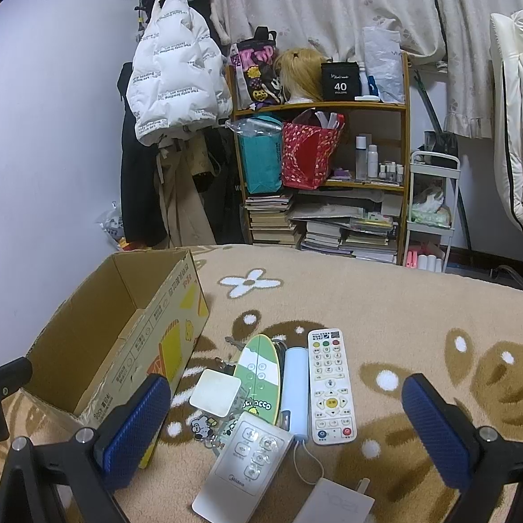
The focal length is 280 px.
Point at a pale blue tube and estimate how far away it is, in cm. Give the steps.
Pixel: (293, 388)
Edges: (281, 393), (309, 393)
Size in the image = 309 - 281 = 28 px
True size: about 2.7 cm
Distance from the camera = focal length * true size / size in the image = 280 * 2.7 / 28 = 27.0 cm
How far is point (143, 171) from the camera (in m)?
0.893
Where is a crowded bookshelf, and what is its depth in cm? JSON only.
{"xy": [322, 187], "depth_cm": 102.6}
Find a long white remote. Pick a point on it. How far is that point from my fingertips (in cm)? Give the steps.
Where the fingertips would meet: at (289, 371), depth: about 12.9 cm
Long white remote: at (331, 386), depth: about 26.3 cm
Ahead = object depth - fingertip depth = 26.3 - 12.9 = 13.4 cm
Right of the fingertips: about 4.3 cm
Down from the fingertips: about 5.4 cm
Total distance = sqrt(ahead^2 + right^2 + down^2) = sqrt(13.4^2 + 4.3^2 + 5.4^2) = 15.1 cm
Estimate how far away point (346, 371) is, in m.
0.276
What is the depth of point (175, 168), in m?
0.953
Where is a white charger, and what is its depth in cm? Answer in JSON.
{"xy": [329, 517], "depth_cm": 15.5}
